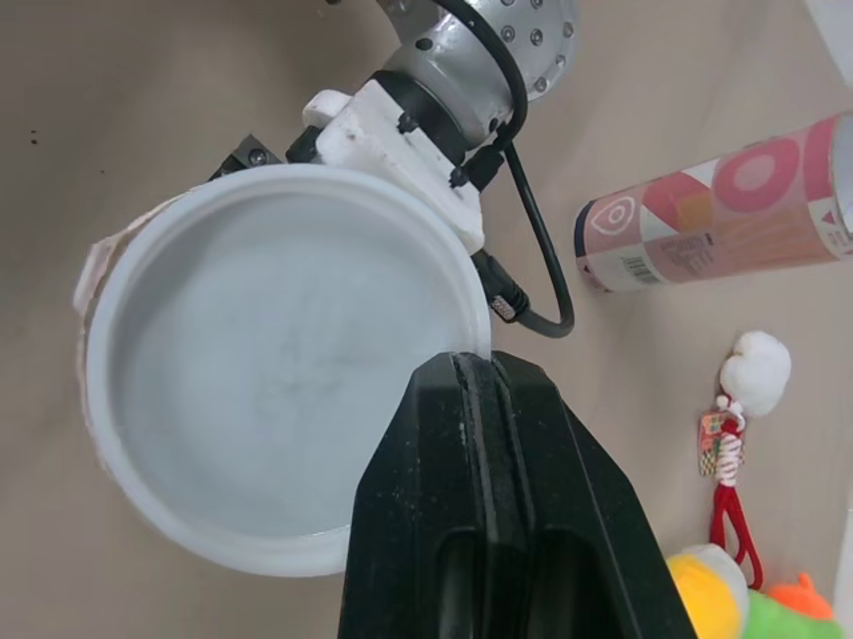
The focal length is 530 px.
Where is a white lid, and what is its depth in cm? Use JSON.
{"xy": [268, 318], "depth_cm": 10.2}
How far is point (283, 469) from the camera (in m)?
0.103
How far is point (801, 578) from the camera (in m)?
0.454
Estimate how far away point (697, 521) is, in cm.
39.7
